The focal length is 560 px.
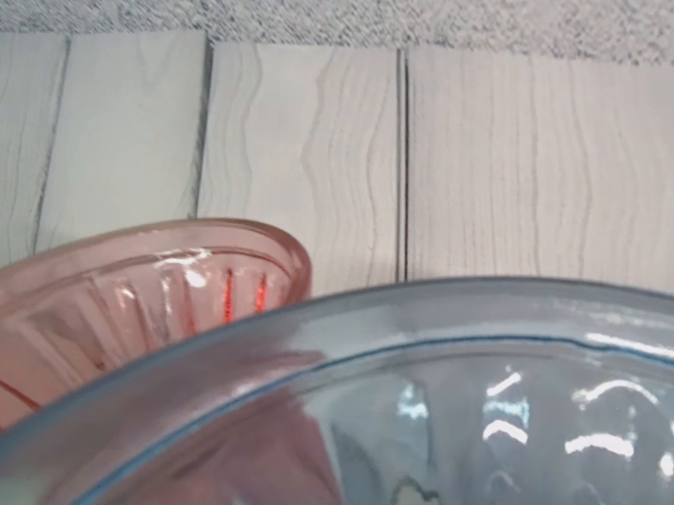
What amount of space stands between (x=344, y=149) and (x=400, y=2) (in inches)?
2.82

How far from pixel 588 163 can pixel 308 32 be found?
6.11 inches

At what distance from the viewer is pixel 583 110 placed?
215 millimetres

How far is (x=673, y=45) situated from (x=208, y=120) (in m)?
0.248

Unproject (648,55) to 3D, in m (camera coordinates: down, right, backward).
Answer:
(-0.072, 0.120, -0.195)

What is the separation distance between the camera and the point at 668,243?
194mm

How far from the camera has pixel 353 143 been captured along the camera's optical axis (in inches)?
11.45

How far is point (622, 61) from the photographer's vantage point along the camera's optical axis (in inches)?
7.96

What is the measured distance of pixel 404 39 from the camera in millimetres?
262

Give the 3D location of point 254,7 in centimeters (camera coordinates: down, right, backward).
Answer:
(-11.5, -3.6, -31.2)

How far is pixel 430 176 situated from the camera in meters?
0.264

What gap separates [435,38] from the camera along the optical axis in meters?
0.251

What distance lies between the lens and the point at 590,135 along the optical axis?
0.701ft

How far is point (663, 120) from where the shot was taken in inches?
7.69

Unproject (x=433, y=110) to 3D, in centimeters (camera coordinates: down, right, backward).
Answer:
(-6.2, 4.6, -26.1)

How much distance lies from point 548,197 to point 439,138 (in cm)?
5.9

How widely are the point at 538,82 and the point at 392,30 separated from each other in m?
0.074
